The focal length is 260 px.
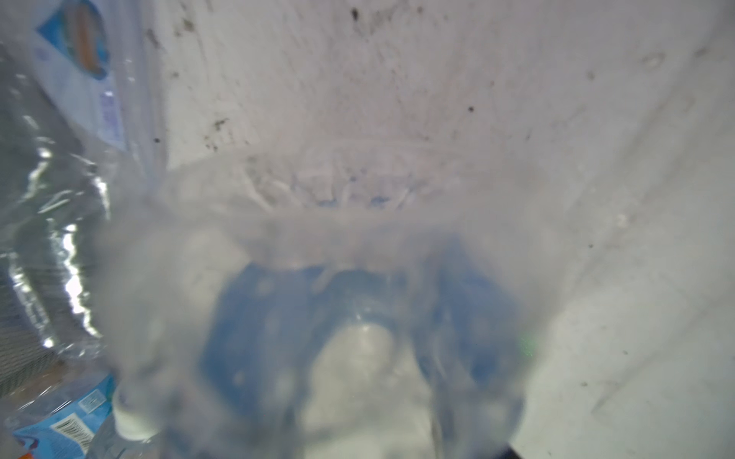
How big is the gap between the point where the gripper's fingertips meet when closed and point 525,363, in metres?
0.06

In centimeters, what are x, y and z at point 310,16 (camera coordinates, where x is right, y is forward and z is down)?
(-1.8, 8.7, -6.5)

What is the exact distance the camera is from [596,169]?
75 millimetres

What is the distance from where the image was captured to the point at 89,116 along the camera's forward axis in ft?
0.44

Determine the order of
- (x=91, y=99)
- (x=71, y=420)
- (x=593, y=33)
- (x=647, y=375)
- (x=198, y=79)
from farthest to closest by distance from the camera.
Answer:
(x=71, y=420), (x=91, y=99), (x=198, y=79), (x=647, y=375), (x=593, y=33)

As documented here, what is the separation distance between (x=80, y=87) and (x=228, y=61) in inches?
3.77

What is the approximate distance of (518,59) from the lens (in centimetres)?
7.3

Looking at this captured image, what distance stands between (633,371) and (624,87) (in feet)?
0.29

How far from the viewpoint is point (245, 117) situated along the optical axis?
10.7cm

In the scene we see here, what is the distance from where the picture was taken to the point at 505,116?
0.08 meters

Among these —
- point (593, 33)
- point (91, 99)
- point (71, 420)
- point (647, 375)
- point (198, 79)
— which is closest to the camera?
point (593, 33)

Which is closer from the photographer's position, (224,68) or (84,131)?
(224,68)

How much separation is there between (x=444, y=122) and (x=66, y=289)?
0.524 ft

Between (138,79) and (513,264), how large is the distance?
0.17 m

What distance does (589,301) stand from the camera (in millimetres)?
87

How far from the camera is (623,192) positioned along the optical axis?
7.5cm

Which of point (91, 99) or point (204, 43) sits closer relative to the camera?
point (204, 43)

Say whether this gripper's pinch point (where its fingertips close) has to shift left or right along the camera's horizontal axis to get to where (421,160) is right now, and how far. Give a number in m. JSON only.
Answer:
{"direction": "right", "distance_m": 0.021}

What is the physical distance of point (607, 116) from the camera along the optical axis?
0.07 meters

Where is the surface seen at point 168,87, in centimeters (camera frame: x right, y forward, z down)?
(-8.7, 11.5, -5.6)

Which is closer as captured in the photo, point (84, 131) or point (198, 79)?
point (198, 79)

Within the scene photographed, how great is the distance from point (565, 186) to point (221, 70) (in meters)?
0.13

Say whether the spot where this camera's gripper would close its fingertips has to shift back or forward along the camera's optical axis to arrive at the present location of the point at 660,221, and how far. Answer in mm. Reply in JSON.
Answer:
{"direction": "back", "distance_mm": 20}

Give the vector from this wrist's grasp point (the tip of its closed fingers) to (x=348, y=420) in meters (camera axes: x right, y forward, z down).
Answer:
(-0.003, -0.015, 0.007)

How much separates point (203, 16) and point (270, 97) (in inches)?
1.51

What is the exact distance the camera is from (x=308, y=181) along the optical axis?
10.7 cm

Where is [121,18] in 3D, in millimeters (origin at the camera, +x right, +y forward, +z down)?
(-104, 111, -82)
